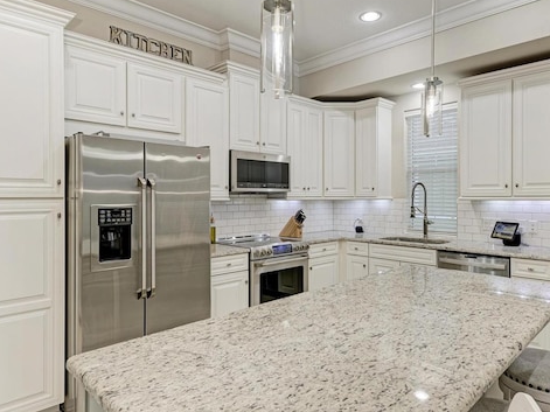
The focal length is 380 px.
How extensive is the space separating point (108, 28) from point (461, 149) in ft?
10.9

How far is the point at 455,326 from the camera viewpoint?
134 cm

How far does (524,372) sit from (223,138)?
2.84 metres

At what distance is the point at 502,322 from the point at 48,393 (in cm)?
258

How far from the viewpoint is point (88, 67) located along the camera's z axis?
275 centimetres

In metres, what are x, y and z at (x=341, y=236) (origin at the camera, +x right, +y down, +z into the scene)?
(0.76, 0.34, 4.28)

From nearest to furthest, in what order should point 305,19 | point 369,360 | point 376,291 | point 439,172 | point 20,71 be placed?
point 369,360 → point 376,291 → point 20,71 → point 305,19 → point 439,172

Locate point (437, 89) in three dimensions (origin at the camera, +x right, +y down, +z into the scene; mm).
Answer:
(901, -647, 2050)

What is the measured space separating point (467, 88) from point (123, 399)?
3.69m

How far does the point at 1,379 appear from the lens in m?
2.32

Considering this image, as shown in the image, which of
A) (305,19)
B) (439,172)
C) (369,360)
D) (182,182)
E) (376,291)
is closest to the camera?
(369,360)

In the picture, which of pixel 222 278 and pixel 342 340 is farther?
pixel 222 278

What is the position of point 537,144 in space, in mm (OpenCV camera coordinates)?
(2190, -515, 3046)

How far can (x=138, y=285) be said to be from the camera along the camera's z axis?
264 cm

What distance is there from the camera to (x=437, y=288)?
6.09 ft

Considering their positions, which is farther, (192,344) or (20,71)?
(20,71)

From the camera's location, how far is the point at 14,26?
7.61 ft

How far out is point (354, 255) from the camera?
4.14 meters

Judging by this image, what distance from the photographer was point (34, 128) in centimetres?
240

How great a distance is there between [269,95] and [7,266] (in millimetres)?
2606

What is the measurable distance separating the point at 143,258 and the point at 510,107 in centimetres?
323

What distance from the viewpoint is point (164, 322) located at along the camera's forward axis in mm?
2778

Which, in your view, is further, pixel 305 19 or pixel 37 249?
pixel 305 19
